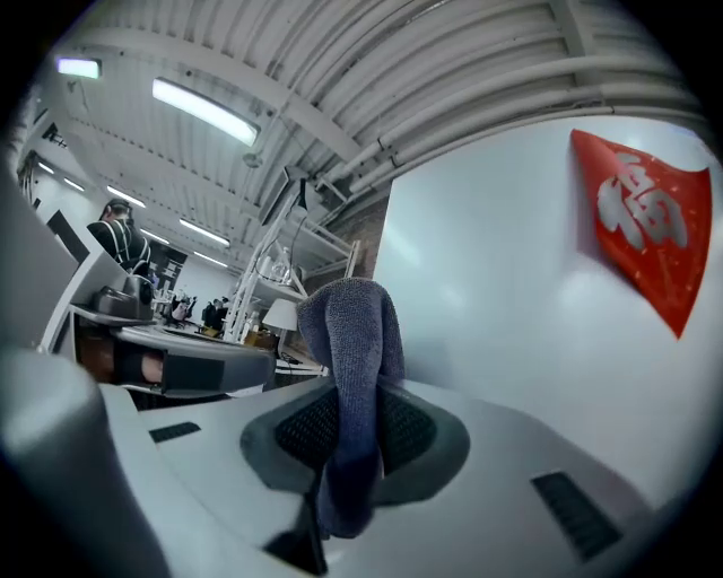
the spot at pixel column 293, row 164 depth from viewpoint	1591 mm
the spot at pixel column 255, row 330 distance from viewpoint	943 mm
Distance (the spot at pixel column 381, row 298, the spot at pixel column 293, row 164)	2211 mm
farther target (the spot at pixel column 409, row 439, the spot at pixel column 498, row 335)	The spot at pixel column 498, row 335
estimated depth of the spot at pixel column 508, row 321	92 mm
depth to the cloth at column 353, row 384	84 mm
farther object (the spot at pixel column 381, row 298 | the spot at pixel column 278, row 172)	The spot at pixel column 278, row 172
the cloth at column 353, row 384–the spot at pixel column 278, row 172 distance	2433 mm
